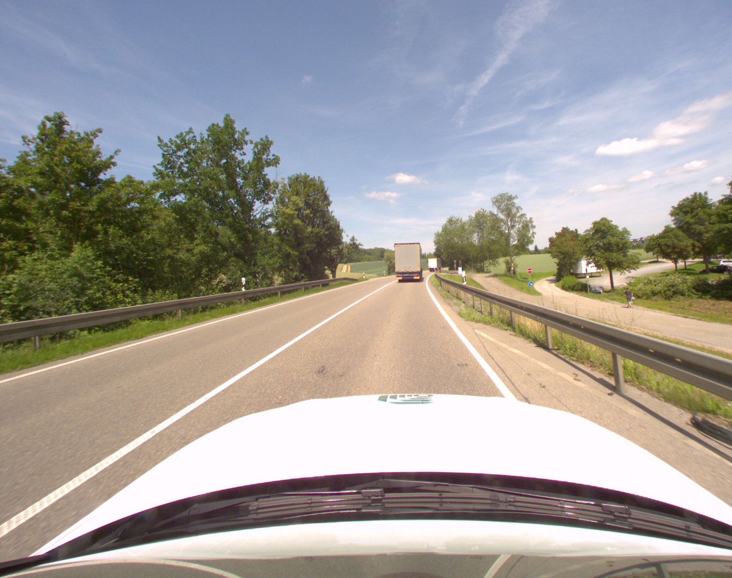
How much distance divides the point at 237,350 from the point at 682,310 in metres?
31.1

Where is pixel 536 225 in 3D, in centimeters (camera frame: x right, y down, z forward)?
(3012, -1100, 5624)

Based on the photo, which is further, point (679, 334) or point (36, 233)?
point (679, 334)

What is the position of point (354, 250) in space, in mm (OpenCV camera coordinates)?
(-1815, -7018, 63198)

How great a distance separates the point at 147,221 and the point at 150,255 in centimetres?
137

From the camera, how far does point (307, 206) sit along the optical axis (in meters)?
32.4

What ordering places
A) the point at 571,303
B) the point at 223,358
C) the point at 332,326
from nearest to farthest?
the point at 223,358 < the point at 332,326 < the point at 571,303

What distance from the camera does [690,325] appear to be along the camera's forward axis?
1947 cm

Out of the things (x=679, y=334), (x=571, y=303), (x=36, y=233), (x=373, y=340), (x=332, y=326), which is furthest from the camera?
(x=571, y=303)

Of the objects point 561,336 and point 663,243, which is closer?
point 561,336

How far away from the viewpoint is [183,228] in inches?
808

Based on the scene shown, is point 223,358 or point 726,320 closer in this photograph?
point 223,358

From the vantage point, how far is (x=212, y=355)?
6.66 meters

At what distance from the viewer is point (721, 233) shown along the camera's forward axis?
84.9 ft

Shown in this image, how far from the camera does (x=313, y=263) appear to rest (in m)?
33.0

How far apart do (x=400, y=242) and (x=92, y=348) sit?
27.6 m

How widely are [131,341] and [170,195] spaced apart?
1387cm

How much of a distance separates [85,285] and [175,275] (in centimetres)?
627

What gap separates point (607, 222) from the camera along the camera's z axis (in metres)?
34.7

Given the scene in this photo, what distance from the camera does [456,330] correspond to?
8.06 meters

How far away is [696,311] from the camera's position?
23.0 metres

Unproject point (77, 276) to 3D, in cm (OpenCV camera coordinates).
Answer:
(-818, -41, 1069)

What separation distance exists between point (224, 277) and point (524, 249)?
183 feet
